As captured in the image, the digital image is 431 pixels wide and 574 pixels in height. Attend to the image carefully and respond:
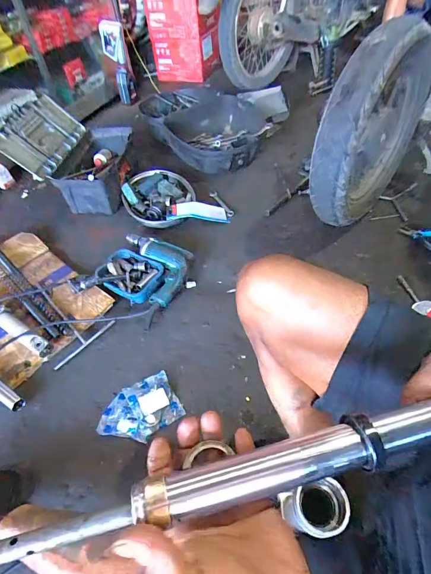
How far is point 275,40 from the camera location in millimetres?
1444

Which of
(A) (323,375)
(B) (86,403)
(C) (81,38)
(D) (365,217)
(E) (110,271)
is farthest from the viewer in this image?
(C) (81,38)

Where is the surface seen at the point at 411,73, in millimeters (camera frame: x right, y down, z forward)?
(524, -570, 884)

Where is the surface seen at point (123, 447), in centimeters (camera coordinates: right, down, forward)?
(-19.3, 33.5, 69.1)

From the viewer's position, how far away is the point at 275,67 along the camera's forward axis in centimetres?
161.8

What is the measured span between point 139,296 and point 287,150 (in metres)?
0.944

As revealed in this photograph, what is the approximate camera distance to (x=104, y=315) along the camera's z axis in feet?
2.920

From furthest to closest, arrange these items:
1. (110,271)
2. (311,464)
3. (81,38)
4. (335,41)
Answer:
(335,41) > (81,38) > (110,271) > (311,464)

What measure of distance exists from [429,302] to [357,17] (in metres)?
1.707

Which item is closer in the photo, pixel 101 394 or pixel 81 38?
pixel 101 394

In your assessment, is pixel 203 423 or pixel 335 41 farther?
pixel 335 41

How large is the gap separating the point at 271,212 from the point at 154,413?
73.5cm

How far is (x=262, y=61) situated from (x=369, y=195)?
93.1 centimetres

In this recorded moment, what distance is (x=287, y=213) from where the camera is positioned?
1124 mm

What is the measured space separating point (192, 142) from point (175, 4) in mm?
647

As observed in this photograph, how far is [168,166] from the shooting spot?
1.330 m

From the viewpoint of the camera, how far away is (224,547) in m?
0.230

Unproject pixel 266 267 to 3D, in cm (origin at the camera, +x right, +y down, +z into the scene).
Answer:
(6.5, -2.4, 41.8)

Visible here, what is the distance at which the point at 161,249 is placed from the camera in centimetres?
97.9

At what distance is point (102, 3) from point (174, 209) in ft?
3.353

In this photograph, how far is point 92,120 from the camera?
1432mm

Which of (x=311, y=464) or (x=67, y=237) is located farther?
(x=67, y=237)

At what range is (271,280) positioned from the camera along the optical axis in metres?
0.404
